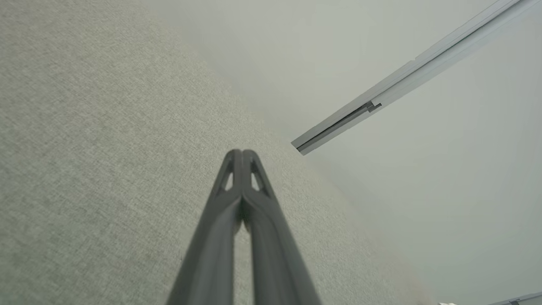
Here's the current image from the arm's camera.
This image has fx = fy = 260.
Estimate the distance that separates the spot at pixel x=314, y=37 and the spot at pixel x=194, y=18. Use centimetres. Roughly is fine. Approximately 30 cm.
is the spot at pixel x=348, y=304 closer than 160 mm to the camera no
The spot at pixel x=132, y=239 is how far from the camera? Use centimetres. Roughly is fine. I'd estimate 15 cm.
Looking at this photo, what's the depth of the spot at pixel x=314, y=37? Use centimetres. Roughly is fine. Approximately 61 cm.
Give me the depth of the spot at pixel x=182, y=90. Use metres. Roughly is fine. It's about 0.27 m away.
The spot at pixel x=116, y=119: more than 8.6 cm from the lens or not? yes
